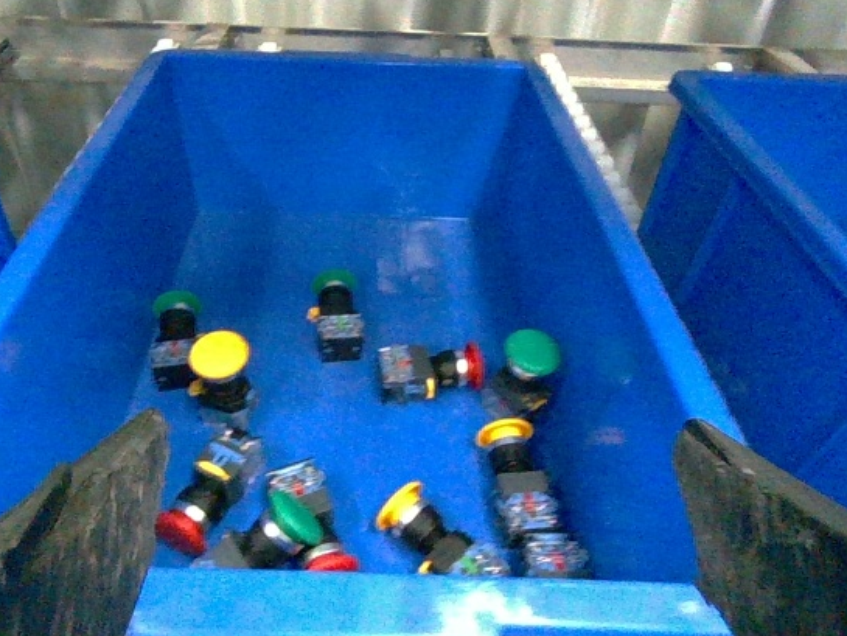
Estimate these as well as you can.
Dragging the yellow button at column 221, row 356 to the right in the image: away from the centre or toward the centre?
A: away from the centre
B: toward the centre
B
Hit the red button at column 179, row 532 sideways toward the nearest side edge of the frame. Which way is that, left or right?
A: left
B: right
A
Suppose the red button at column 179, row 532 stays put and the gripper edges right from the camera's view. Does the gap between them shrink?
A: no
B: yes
A
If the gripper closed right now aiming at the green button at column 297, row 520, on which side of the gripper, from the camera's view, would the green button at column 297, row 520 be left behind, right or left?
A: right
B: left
B
